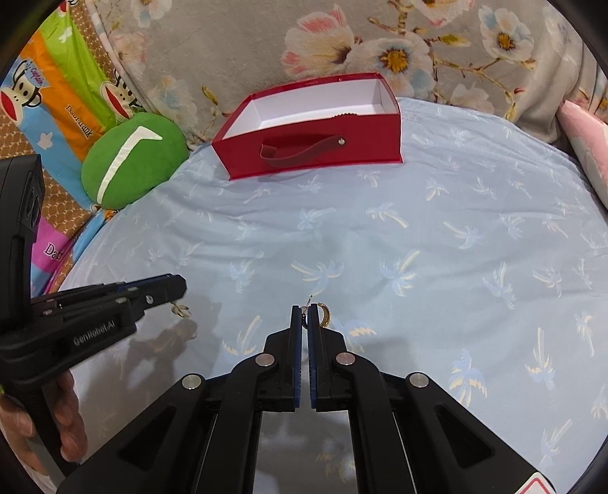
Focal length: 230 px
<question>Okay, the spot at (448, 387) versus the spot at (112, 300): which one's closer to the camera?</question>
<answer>The spot at (112, 300).</answer>
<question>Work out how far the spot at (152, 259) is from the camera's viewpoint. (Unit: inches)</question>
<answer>12.3 in.</answer>
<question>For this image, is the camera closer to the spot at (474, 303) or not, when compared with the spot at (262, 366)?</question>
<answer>No.</answer>
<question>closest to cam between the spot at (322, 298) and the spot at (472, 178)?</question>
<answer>The spot at (322, 298).</answer>
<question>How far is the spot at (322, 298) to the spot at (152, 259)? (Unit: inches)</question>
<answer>10.8 in.</answer>
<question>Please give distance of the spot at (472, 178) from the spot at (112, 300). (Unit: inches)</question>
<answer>17.3 in.</answer>
